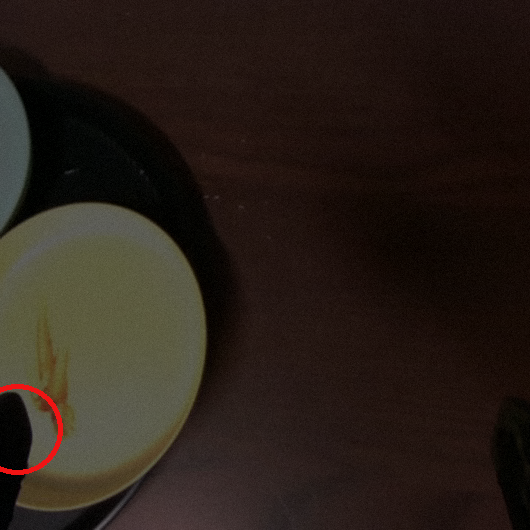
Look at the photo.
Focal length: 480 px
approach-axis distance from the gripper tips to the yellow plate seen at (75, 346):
18 cm
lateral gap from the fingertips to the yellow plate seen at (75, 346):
left: 12 cm
